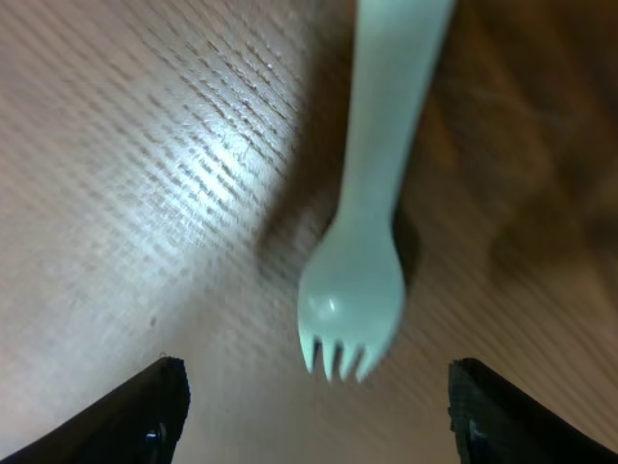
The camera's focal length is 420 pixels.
The camera's distance to point column 254, row 213 comes out to 109 millimetres.
Seen from the camera, point column 600, row 351 lies at a depth of 115 millimetres.
Point column 45, row 335 is at a depth of 143 millimetres.
Point column 274, row 138 appears at a camera distance of 99 millimetres.
Point column 292, row 116 appears at a camera distance of 96 millimetres.
The range from the camera to point column 613, row 297 is 106 millimetres.
Point column 388, row 192 appears at a camera distance of 102 millimetres.
The distance of point column 45, row 335 from point column 613, row 297 is about 175 millimetres.
